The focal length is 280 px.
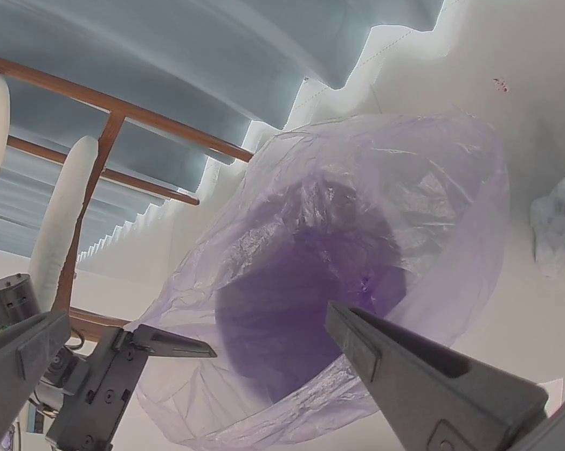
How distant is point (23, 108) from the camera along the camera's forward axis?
0.46 metres

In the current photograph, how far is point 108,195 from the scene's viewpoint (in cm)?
97.0

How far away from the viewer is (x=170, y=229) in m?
0.91

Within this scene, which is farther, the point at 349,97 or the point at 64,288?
the point at 349,97

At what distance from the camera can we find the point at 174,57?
1.472ft

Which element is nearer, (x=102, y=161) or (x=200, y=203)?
(x=102, y=161)

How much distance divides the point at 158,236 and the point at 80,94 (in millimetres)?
664

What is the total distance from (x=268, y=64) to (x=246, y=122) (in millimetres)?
211

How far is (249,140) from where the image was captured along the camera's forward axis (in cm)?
78.6

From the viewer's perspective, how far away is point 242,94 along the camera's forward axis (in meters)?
0.58

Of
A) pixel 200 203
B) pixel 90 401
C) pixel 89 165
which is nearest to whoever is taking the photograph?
pixel 90 401

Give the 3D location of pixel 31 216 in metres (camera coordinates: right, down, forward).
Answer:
(-1.407, 0.007, 1.181)

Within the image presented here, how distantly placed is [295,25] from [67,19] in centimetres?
41.3

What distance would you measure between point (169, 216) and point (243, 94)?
0.56m

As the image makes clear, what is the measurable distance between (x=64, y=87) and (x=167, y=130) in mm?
219

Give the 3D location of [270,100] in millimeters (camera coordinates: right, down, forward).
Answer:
(-18, -291, 624)

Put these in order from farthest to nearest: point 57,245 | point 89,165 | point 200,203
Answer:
point 200,203 > point 89,165 > point 57,245

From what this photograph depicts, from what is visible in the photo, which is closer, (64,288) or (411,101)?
(64,288)

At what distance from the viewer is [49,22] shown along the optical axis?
1.112 ft

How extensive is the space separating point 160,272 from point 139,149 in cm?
42.6

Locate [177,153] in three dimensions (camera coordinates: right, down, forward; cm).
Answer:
(-31.5, -21.8, 78.6)

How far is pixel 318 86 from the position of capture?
0.63 m

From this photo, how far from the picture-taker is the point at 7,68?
265mm
